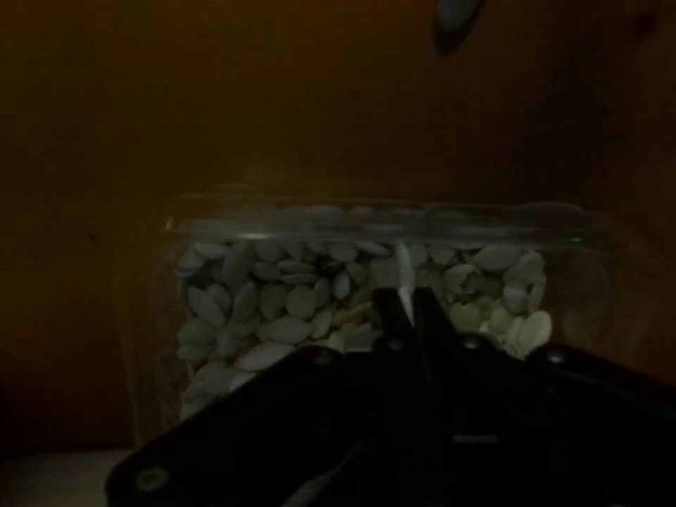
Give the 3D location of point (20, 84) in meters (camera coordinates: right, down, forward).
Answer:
(-0.125, -0.067, 0.199)

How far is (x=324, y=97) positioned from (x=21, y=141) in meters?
0.127

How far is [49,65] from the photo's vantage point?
196mm

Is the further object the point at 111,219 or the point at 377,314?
the point at 111,219

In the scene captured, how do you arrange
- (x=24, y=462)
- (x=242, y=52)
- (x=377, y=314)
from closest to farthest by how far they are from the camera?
(x=377, y=314) → (x=242, y=52) → (x=24, y=462)

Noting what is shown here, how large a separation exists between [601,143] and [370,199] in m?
0.097

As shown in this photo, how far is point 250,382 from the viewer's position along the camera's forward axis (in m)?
0.111

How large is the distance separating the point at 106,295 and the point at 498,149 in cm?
19.1

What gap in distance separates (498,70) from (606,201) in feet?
0.255

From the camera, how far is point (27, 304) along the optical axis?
247mm

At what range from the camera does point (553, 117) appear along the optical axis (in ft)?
0.698

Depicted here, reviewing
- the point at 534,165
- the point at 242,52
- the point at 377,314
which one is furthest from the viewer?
the point at 534,165

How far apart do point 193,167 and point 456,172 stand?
11.2cm

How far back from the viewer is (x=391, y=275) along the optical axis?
180 millimetres

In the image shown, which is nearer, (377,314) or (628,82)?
(377,314)

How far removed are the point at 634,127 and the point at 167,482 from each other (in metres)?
0.217

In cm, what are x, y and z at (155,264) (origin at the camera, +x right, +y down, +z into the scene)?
(-8.5, 0.5, 23.7)

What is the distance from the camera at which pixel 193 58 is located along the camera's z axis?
0.197 meters

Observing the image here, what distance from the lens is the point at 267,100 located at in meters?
0.206

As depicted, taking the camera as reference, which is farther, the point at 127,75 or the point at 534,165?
the point at 534,165

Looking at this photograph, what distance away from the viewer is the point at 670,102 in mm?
212

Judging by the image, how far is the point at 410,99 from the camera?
0.208m

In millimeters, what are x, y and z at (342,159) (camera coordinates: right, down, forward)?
(2, -40, 218)
